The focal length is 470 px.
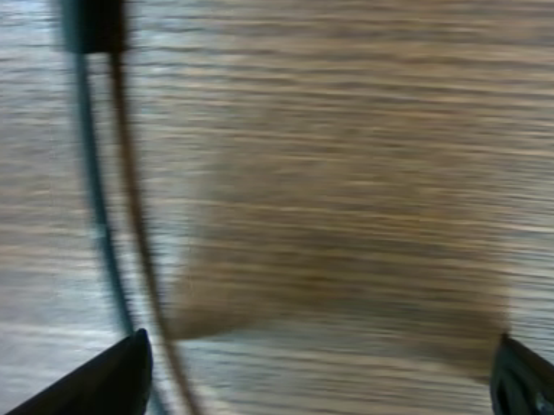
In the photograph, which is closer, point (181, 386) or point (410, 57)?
point (410, 57)

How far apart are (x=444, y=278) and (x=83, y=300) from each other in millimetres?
79

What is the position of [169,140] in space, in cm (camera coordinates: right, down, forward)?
(-2.0, -1.3, 9.1)

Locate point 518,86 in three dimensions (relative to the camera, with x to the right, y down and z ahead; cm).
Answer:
(4.0, -2.0, 7.4)

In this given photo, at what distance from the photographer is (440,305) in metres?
0.091

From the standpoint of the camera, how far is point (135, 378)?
0.091 meters

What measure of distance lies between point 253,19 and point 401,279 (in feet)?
0.182

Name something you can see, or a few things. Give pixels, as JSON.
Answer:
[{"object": "cable", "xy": [90, 146]}]

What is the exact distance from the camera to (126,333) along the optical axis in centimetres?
10.9

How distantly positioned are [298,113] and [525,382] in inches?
2.40

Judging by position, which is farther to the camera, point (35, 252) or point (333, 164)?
point (35, 252)

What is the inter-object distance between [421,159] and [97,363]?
6.5 cm

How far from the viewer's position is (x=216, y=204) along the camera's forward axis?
0.308 ft

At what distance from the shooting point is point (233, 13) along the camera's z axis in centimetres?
8.0

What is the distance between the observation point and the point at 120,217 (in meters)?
0.100

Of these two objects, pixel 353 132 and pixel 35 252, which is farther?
pixel 35 252

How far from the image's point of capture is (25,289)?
0.370 ft

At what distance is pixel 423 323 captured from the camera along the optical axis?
9.4 cm
